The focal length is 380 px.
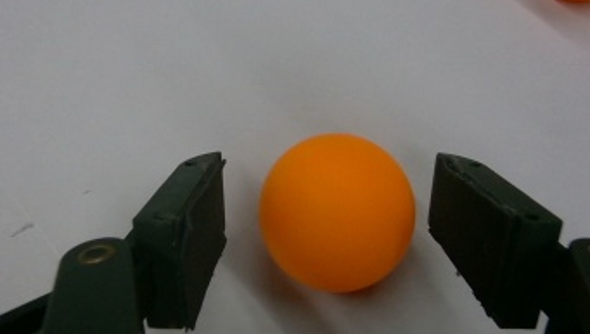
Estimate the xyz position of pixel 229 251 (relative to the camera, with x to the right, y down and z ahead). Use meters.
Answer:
(-0.019, 0.025, 0.112)

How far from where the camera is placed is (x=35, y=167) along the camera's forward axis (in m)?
0.12

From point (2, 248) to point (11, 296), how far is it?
0.01 meters

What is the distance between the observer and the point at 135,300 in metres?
0.05

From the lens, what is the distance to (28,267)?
10.7 cm

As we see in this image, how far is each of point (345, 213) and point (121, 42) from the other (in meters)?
0.10

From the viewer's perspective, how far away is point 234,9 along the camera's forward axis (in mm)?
143

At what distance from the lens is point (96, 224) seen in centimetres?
11.2

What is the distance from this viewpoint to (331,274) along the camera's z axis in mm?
87

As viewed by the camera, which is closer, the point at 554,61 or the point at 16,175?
the point at 16,175

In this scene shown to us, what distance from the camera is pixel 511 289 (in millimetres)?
68

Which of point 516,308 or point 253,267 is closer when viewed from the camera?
point 516,308

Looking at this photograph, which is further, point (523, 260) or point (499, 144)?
point (499, 144)

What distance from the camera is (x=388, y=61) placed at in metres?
0.14

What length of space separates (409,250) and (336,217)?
1.74 inches

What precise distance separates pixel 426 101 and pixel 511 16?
59mm

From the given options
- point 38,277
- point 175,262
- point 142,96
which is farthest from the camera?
point 142,96

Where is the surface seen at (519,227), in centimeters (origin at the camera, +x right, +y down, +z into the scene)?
(3.9, 1.0, 6.4)

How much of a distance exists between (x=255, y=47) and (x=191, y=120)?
3.7cm

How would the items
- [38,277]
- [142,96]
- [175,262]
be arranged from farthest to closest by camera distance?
[142,96] > [38,277] > [175,262]

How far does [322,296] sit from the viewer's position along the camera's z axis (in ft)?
0.36

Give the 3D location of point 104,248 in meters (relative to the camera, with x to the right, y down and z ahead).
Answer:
(-0.031, 0.013, 0.062)

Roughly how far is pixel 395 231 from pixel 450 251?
0.01 metres
